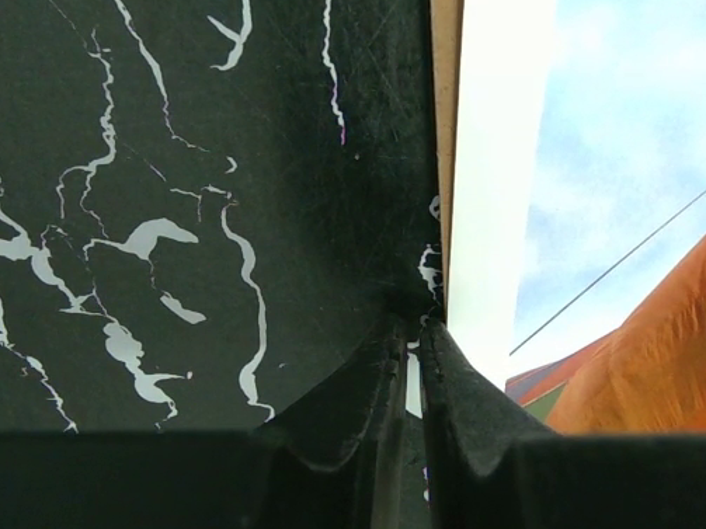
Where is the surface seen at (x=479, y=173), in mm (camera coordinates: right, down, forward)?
(26, -18, 120)

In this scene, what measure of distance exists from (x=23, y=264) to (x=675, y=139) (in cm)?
14.1

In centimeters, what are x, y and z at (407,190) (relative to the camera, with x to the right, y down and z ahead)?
(1.2, -1.6, 12.8)

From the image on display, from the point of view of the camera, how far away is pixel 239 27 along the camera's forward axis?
0.359 feet

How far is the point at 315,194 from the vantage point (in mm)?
129

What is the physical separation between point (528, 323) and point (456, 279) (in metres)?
0.022

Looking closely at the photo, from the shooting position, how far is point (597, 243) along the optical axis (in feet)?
0.422

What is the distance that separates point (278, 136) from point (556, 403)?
100mm

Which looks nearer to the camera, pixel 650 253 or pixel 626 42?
pixel 626 42

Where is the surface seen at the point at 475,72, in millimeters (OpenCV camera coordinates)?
(22, -35, 108)

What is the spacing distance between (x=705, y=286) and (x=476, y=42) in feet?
0.269

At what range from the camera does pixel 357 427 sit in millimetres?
80

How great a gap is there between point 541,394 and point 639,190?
0.062 meters

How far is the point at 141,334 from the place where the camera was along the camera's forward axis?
153 millimetres

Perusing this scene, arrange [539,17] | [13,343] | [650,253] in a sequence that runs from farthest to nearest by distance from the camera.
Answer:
1. [13,343]
2. [650,253]
3. [539,17]

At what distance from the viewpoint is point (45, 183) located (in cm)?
12.9

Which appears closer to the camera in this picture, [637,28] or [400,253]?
[637,28]

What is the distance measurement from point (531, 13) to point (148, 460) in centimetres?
9.6

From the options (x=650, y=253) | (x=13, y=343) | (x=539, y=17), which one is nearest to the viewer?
(x=539, y=17)

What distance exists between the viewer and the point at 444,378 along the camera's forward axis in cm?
10.0

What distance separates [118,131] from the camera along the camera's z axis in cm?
12.2

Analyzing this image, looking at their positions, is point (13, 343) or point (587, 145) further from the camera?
point (13, 343)

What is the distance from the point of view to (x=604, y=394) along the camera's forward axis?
0.156m
